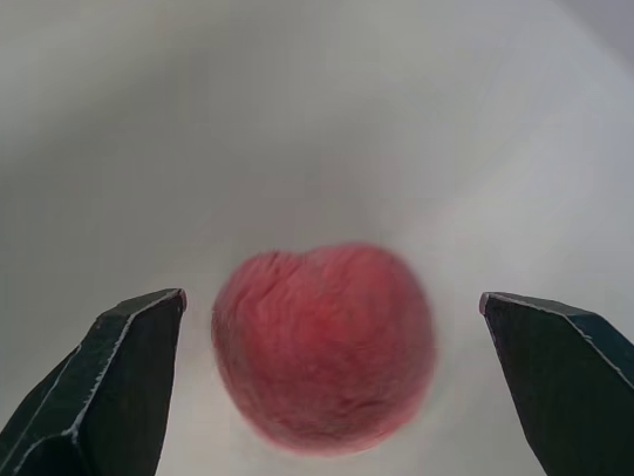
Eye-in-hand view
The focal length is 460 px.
Question: Identify the one closer to the camera: the spot at column 292, row 342 or the spot at column 96, row 421.
Answer: The spot at column 96, row 421.

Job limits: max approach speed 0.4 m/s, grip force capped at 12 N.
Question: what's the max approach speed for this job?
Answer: 0.4 m/s

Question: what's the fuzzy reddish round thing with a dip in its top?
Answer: It looks like a peach, possibly a soft toy one.

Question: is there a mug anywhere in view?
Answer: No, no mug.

Question: Estimate the distance between the camera and the peach at column 324, row 345.
Answer: 10.1cm.

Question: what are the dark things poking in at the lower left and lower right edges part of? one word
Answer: Gripper

